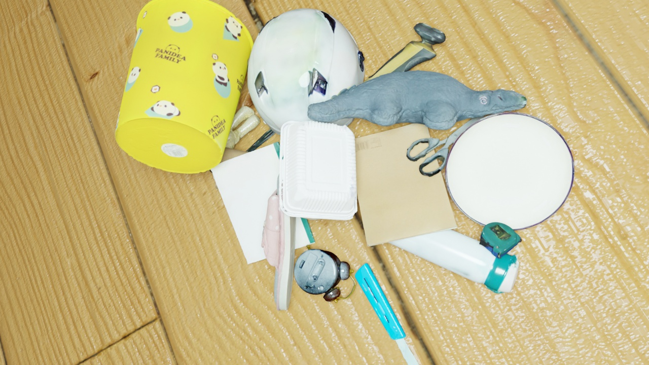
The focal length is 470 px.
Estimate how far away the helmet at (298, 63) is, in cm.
86.3
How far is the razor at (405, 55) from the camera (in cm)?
85.6
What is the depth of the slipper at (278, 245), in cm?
85.1
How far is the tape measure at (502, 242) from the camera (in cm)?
73.5
